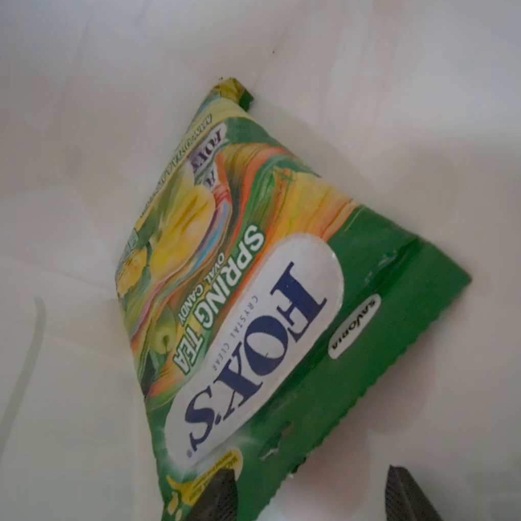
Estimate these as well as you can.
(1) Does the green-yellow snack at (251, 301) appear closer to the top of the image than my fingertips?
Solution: yes
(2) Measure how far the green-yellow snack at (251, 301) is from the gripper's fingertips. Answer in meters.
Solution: 0.060
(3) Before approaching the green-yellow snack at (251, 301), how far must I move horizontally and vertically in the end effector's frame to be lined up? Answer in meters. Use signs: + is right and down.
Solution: [-0.020, -0.028]
